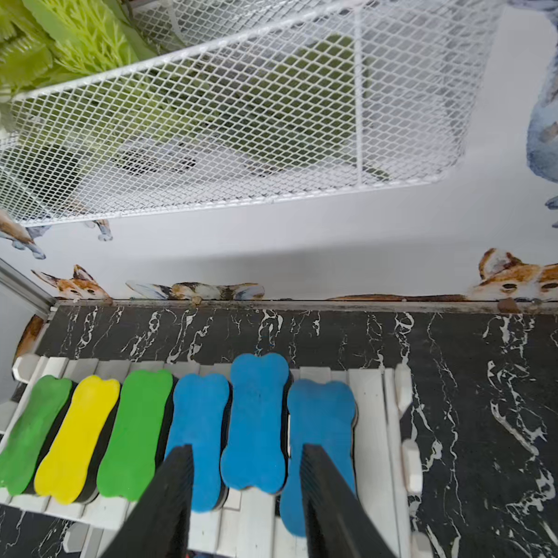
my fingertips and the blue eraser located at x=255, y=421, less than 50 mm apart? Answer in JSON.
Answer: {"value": false}
